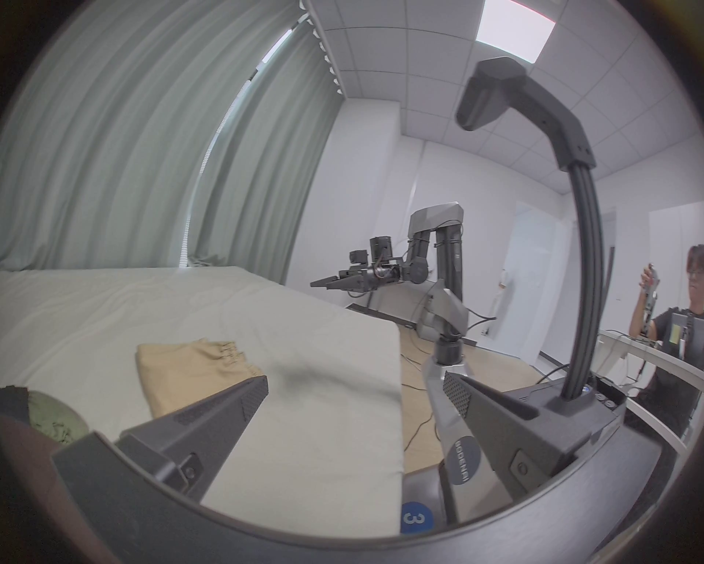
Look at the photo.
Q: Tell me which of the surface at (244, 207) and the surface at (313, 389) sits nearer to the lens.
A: The surface at (313, 389).
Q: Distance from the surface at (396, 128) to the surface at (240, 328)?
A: 3.0m.
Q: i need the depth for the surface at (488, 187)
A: 2.4m.
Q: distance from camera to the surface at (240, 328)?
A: 0.6m.
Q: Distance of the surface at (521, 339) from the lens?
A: 2.7m.
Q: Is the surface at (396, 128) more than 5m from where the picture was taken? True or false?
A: False.
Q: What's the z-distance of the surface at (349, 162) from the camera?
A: 2.1m.
